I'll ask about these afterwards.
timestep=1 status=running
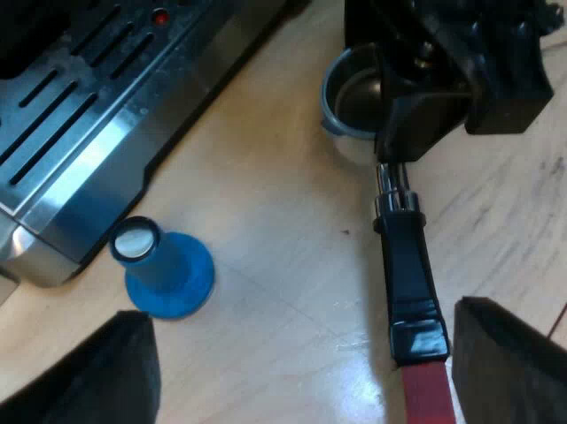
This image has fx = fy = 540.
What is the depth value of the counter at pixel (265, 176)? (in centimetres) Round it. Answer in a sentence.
It's roughly 34cm from the lens.
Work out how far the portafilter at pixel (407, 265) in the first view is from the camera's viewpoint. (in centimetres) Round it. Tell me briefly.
Depth: 24cm.
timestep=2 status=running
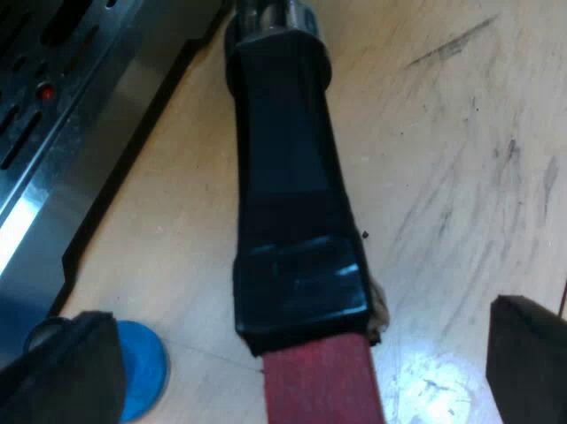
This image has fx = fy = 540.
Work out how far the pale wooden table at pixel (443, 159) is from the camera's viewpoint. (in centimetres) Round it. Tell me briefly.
About 30cm.
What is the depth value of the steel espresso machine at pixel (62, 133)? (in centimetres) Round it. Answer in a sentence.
It's about 28cm away.
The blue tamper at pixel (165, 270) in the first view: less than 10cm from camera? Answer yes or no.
no
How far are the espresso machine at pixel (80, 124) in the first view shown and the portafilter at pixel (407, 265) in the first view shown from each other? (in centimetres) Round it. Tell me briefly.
19cm or so.
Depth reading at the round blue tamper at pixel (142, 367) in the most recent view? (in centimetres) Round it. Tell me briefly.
26cm from the camera.
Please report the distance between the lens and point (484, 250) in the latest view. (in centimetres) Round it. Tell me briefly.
28cm.
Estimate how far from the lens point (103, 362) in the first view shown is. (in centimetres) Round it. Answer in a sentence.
That's 9cm.
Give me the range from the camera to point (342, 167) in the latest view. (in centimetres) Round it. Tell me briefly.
Around 31cm.
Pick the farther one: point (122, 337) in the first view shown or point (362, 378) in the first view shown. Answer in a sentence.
I think point (362, 378) in the first view shown.
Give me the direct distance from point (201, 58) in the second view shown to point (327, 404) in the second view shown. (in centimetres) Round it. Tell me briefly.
Roughly 31cm in a straight line.
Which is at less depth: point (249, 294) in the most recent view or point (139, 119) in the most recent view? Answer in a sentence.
That's point (249, 294) in the most recent view.
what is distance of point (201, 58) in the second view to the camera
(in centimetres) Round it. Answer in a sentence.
It's roughly 36cm from the lens.
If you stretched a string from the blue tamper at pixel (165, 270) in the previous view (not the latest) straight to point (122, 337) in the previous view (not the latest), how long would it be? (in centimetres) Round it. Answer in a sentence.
It comes to 18cm.
